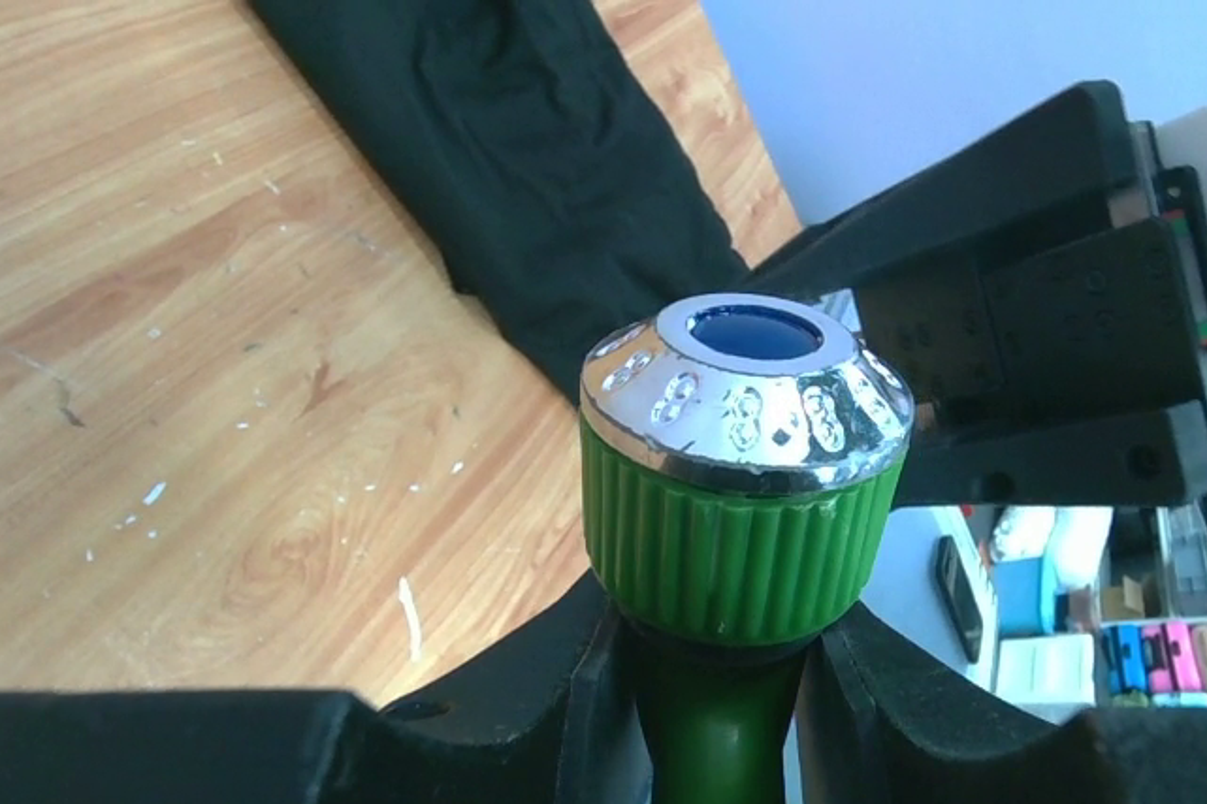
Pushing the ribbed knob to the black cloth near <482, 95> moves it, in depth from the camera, farther
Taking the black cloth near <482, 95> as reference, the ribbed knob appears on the right side in the photo.
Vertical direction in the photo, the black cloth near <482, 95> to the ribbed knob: down.
